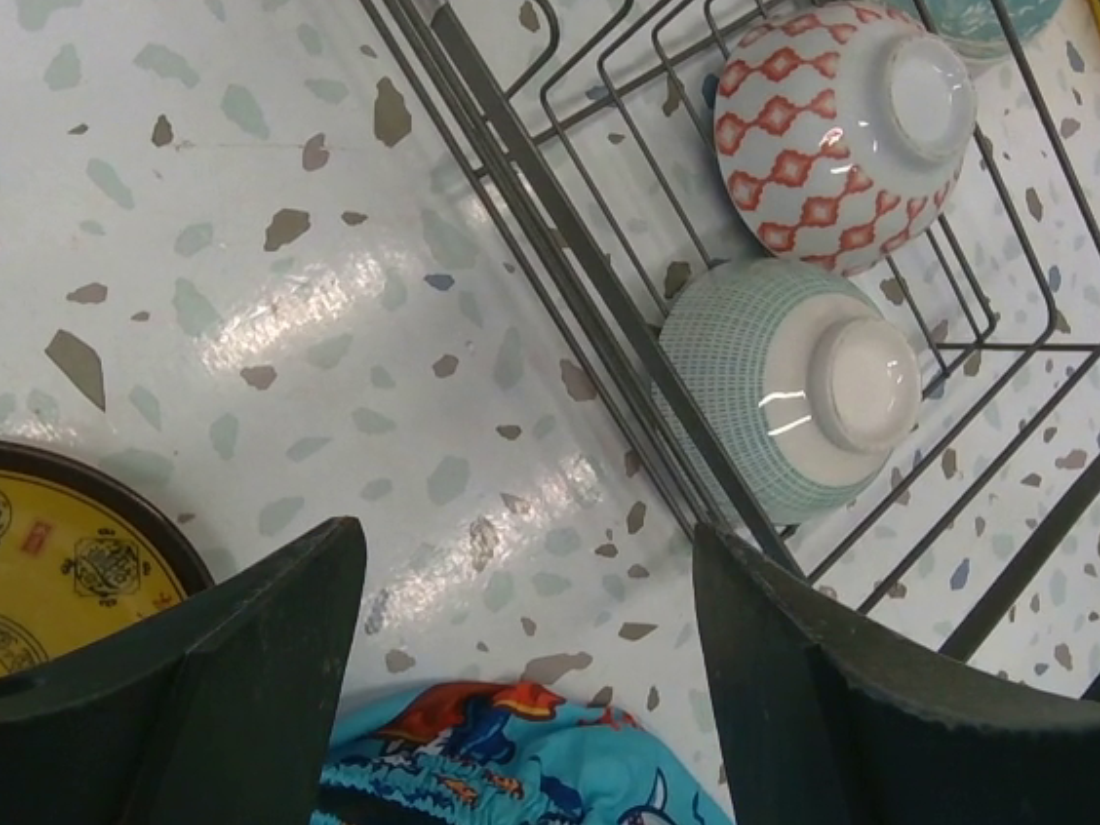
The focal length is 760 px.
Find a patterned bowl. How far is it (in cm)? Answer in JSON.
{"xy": [804, 383], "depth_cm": 26.7}
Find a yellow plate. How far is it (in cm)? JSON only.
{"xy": [55, 558], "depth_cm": 22.9}
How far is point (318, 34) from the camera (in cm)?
26.9
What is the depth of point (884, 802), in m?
0.062
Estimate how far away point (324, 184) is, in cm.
27.0
